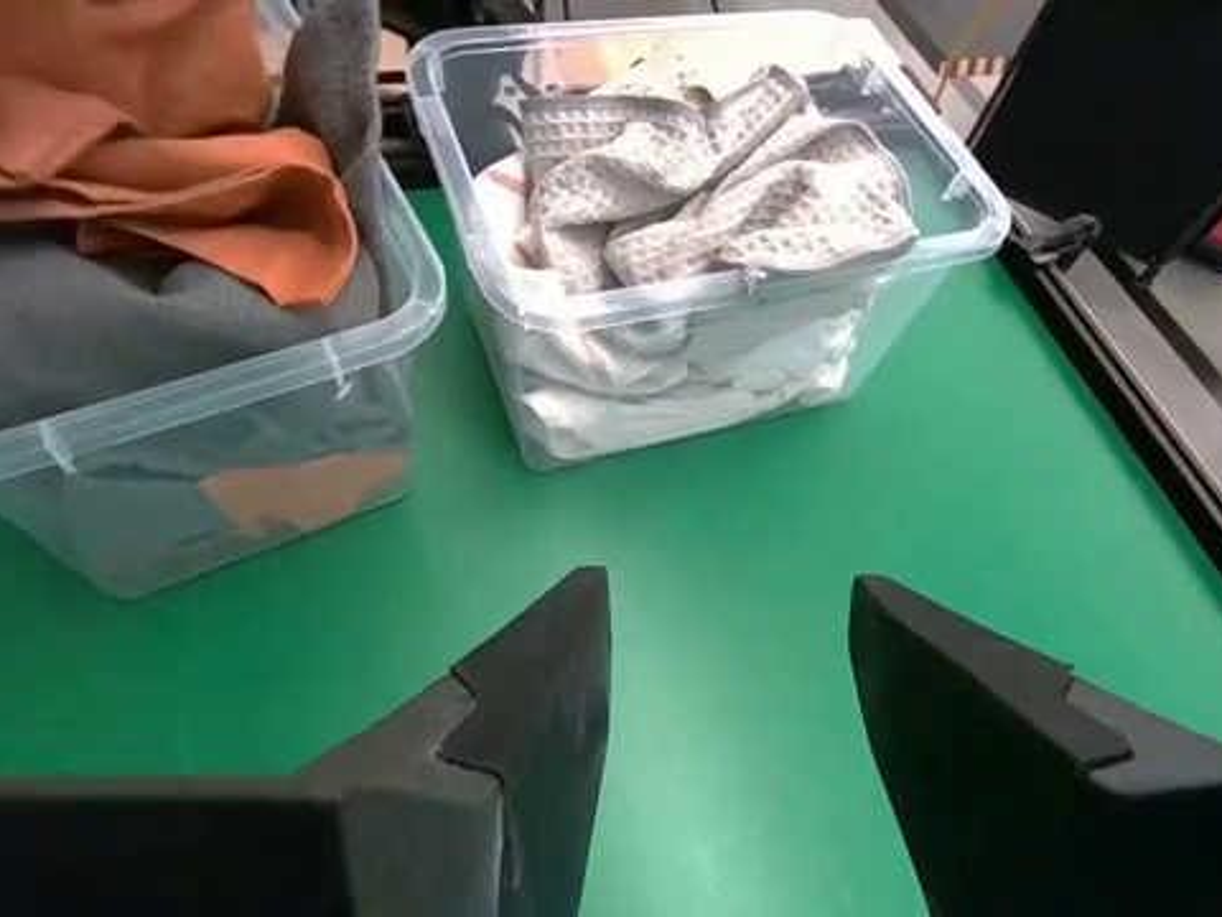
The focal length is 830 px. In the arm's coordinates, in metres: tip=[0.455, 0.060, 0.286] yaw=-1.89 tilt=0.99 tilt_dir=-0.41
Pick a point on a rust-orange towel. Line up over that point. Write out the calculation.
Rust-orange towel: at (90, 138)
Where the gripper would land: (591, 905)
Error right in the image: about -0.194 m
Error up in the image: about 0.202 m
Image right, in the arm's axes = (cos(yaw), sin(yaw)) = (cos(-1.89), sin(-1.89)) = (-0.314, -0.949)
Image up, in the arm's axes = (-sin(yaw), cos(yaw)) = (0.949, -0.314)
Move = error right * image right + error up * image up = -0.194 * (-0.314, -0.949) + 0.202 * (0.949, -0.314) = (0.253, 0.121) m
New position = tip + move = (0.455, 0.060) + (0.253, 0.121) = (0.708, 0.181) m
Length of the move = sqrt(0.253^2 + 0.121^2) = 0.280 m
Lined up before moving (within 0.02 m)? 0.280 >= 0.02, so no
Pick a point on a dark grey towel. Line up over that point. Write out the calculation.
Dark grey towel: at (115, 334)
Where the gripper would land: (591, 905)
Error right in the image: about -0.177 m
Error up in the image: about 0.144 m
Image right, in the arm's axes = (cos(yaw), sin(yaw)) = (cos(-1.89), sin(-1.89)) = (-0.314, -0.949)
Image up, in the arm's axes = (-sin(yaw), cos(yaw)) = (0.949, -0.314)
Move = error right * image right + error up * image up = -0.177 * (-0.314, -0.949) + 0.144 * (0.949, -0.314) = (0.192, 0.123) m
New position = tip + move = (0.455, 0.060) + (0.192, 0.123) = (0.647, 0.183) m
Length of the move = sqrt(0.192^2 + 0.123^2) = 0.228 m
Lined up before moving (within 0.02 m)? 0.228 >= 0.02, so no
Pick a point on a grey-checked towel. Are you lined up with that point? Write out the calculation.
Grey-checked towel: at (698, 179)
Where the gripper would land: (591, 905)
Error right in the image: about 0.026 m
Error up in the image: about 0.282 m
Image right, in the arm's axes = (cos(yaw), sin(yaw)) = (cos(-1.89), sin(-1.89)) = (-0.314, -0.949)
Image up, in the arm's axes = (-sin(yaw), cos(yaw)) = (0.949, -0.314)
Move = error right * image right + error up * image up = 0.026 * (-0.314, -0.949) + 0.282 * (0.949, -0.314) = (0.259, -0.113) m
New position = tip + move = (0.455, 0.060) + (0.259, -0.113) = (0.714, -0.053) m
Length of the move = sqrt(0.259^2 + (-0.113)^2) = 0.283 m
Lined up (within 0.02 m)? 0.283 >= 0.02, so no
